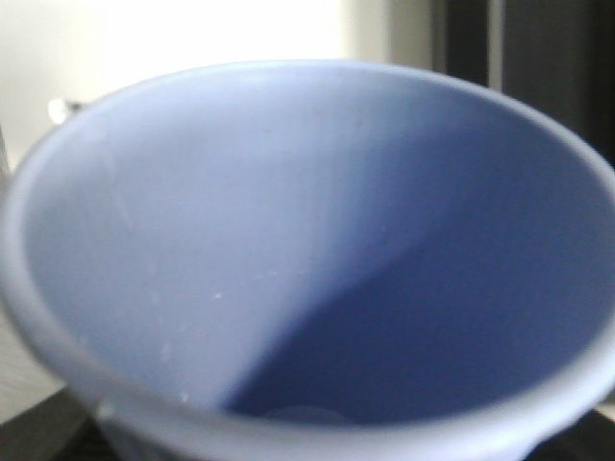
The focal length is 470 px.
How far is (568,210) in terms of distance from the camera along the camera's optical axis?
0.073 m

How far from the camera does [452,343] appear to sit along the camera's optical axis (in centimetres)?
9.7

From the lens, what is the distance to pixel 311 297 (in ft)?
0.416

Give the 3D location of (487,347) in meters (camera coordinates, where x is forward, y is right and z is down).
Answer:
(0.087, 0.032, 0.023)

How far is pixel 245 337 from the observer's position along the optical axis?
0.123 metres

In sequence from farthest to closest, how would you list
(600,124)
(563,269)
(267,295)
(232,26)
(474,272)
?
(232,26), (600,124), (267,295), (474,272), (563,269)

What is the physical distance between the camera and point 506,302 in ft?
0.279

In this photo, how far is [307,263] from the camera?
0.400 ft

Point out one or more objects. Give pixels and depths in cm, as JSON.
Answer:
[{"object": "pale blue plastic cup", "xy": [307, 260], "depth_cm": 12.1}]

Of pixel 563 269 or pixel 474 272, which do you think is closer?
pixel 563 269

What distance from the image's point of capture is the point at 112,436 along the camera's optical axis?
0.065 m

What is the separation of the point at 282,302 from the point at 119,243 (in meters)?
0.051

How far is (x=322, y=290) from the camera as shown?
126 mm

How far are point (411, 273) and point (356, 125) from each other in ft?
0.122

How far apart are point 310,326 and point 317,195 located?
0.132 ft

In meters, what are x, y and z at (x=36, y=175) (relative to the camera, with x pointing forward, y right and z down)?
(0.069, -0.040, -0.007)

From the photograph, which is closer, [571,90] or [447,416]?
[447,416]

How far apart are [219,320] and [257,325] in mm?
13
